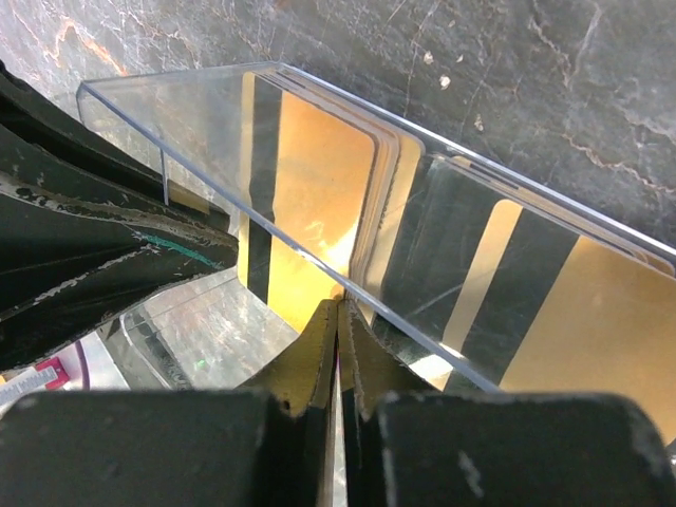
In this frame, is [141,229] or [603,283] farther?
[141,229]

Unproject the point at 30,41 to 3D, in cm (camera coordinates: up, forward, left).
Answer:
(13.6, 29.3, 19.8)

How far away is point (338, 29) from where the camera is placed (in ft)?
0.419

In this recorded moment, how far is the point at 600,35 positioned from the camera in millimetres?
87

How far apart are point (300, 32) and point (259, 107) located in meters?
0.025

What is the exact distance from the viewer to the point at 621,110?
0.292 feet

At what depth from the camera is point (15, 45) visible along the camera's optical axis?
0.317m

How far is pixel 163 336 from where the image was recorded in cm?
33.6

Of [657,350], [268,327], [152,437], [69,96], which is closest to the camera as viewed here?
[152,437]

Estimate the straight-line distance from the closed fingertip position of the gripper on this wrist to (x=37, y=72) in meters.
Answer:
0.291

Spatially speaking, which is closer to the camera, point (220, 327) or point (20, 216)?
point (20, 216)

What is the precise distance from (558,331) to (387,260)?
0.159ft

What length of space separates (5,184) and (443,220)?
98 millimetres

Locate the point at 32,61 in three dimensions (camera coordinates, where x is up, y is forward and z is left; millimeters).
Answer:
(128, 305, 205)

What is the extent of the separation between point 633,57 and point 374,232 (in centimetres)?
7.2

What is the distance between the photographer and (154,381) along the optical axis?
0.387m

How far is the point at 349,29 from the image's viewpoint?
12.5cm

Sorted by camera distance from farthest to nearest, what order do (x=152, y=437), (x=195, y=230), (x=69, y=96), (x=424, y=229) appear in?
(x=69, y=96) → (x=195, y=230) → (x=424, y=229) → (x=152, y=437)

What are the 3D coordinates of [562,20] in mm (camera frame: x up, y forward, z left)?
(47, 90, -45)

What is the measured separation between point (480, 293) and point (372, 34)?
74 mm

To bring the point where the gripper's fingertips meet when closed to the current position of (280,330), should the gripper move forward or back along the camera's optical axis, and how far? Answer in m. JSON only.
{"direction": "forward", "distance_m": 0.065}

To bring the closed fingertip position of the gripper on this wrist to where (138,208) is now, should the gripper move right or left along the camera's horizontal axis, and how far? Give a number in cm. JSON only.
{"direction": "left", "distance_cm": 5.5}

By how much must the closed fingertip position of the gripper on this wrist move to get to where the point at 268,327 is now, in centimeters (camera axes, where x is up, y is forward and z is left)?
(-1.8, 7.2, 3.4)

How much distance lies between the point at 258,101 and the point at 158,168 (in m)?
0.106

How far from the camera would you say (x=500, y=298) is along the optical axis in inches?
4.44

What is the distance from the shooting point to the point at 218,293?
0.244 m

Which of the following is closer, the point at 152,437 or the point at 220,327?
the point at 152,437
